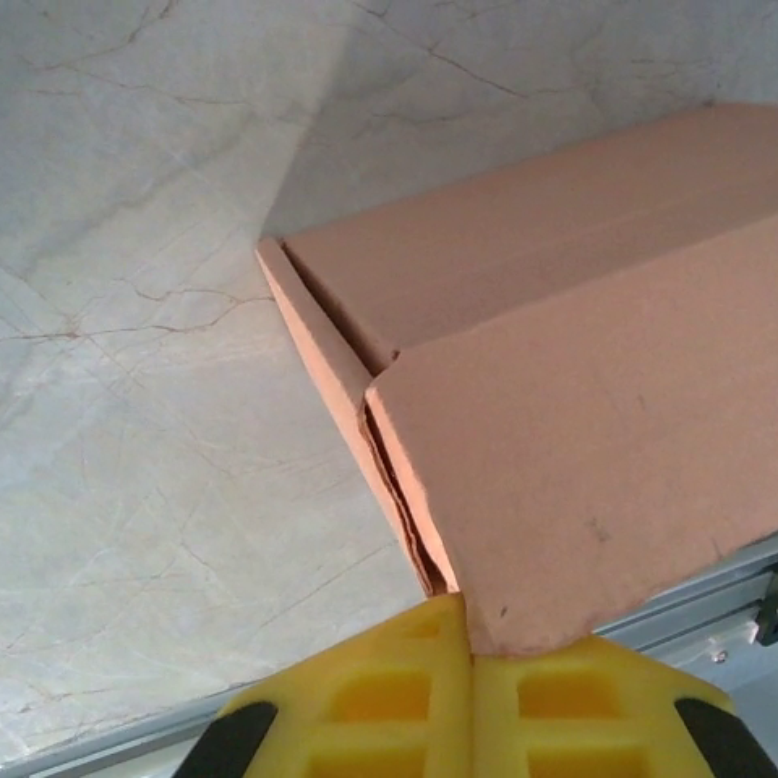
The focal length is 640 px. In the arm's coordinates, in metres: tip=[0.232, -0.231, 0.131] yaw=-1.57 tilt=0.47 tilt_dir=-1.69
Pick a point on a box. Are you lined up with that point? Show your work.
Box: pixel (597, 360)
Spot straight below the gripper: (288, 340)
Error right in the picture ~ 0.032 m
Error up in the picture ~ 0.029 m (measured in the arm's xy plane; from this camera angle, the point appears below the landing spot)
Picture right, in the arm's axes = (cos(yaw), sin(yaw)) = (cos(-1.57), sin(-1.57)) = (0.001, -1.000)
Picture up, in the arm's axes = (-sin(yaw), cos(yaw)) = (1.000, 0.001)
Move = error right * picture right + error up * picture up = 0.032 * (0.001, -1.000) + 0.029 * (1.000, 0.001) = (0.029, -0.032) m
New position = tip + move = (0.232, -0.231) + (0.029, -0.032) = (0.261, -0.263) m
Length of the move = sqrt(0.029**2 + (-0.032)**2) = 0.043 m
Lined up (within 0.02 m)? 0.043 >= 0.02, so no
